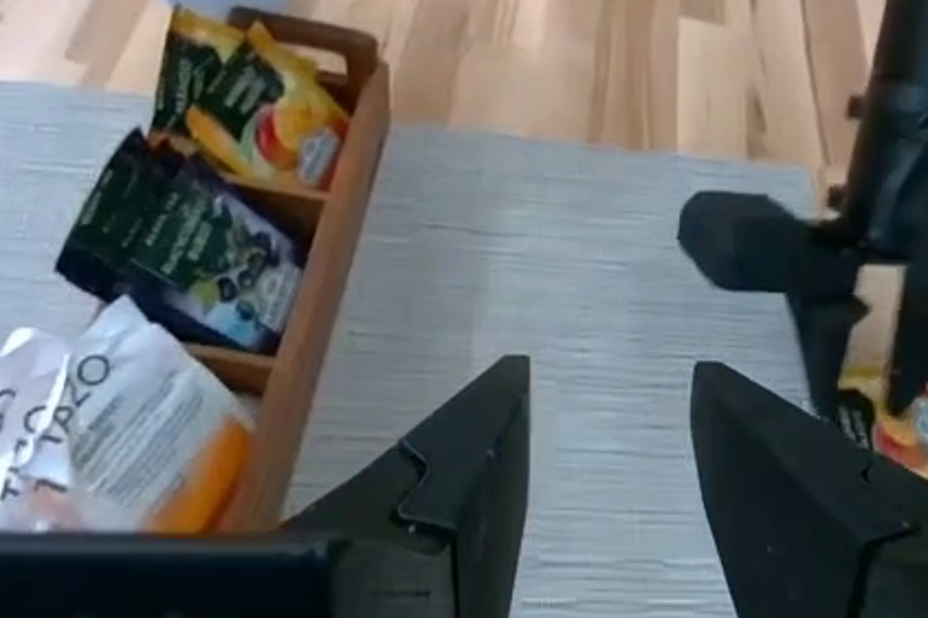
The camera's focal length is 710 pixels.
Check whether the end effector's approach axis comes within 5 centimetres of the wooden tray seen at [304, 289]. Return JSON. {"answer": false}
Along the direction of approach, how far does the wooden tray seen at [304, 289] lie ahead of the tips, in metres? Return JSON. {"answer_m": 0.172}
